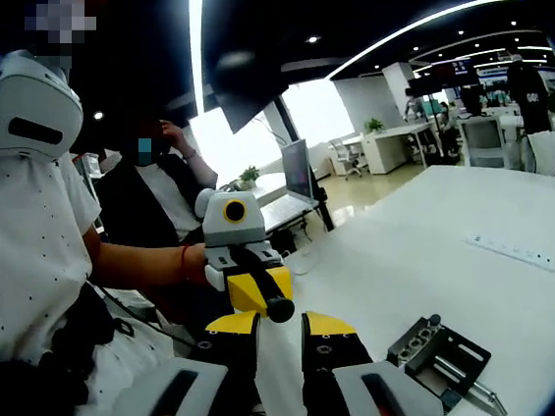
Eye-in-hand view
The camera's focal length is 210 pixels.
Does the point at (326,116) sit beyond the 8.5 metres mark from the camera? Yes or no?
No.
the depth at the point at (298,280)? Reply in plain English.
The range from the camera to the point at (298,280) is 0.56 metres.
Between the point at (276,171) and the point at (298,280), what's the distance? Reply in plain English.
The estimated distance from the point at (298,280) to the point at (276,171) is 4.20 metres.
Which one is more distant from the lens: the point at (408,321) or the point at (175,108)? Reply in plain English.
Of the point at (408,321) and the point at (175,108), the more distant from the viewpoint is the point at (175,108).
